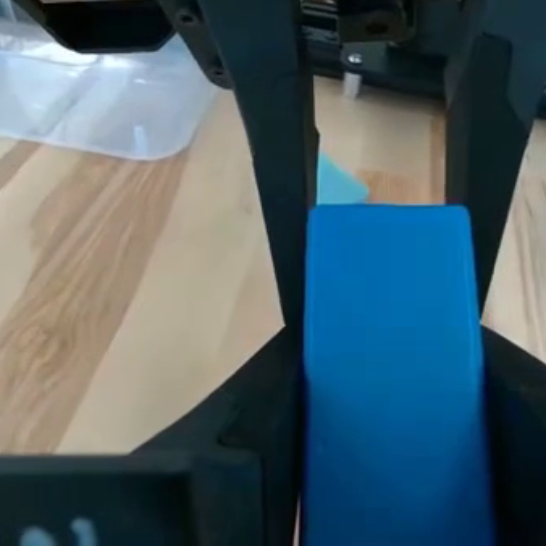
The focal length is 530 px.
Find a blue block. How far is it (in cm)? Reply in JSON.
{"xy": [398, 454], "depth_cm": 8.2}
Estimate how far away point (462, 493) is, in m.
0.079
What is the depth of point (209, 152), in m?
0.304
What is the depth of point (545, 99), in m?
0.365
